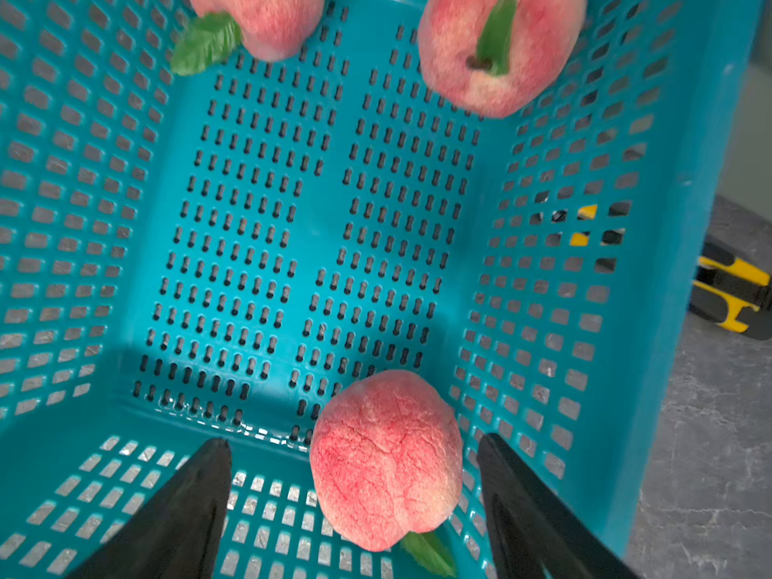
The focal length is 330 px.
Question: To line the hand up with the teal basket at <39, 247>, how far left or right, and how far up or down?
Answer: 14.1 centimeters left; 3.2 centimeters up

Question: What forward advance puts the fingertips level with the peach at <385, 462>?
Answer: 3.2 centimeters

Question: quick check: the peach at <385, 462> left or right of the tool tip
Answer: right

